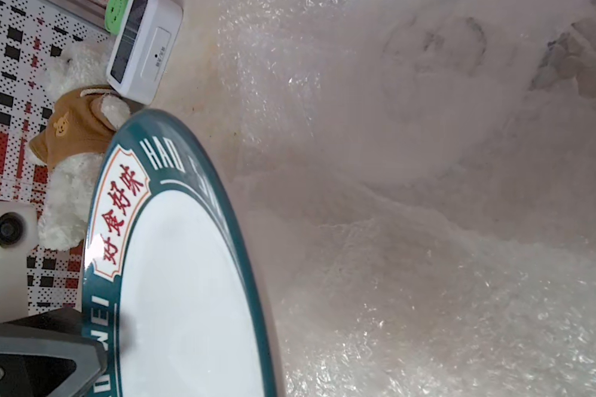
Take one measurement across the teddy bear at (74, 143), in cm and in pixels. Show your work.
Real size ≈ 31.2 cm
Edge pixels: (49, 248), (100, 42)
Apparent size = √((100 − 49)² + (248 − 42)²) = 212 px
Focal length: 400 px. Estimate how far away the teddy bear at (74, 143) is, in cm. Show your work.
Distance = focal length × real size ÷ apparent size = 400 × 31.2 ÷ 212 = 58.9 cm
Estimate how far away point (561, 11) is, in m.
0.230
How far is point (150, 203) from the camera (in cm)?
17.5
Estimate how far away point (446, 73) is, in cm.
27.3
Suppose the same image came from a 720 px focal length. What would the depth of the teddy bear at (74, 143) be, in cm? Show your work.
Distance = focal length × real size ÷ apparent size = 720 × 31.2 ÷ 212 = 106.0 cm
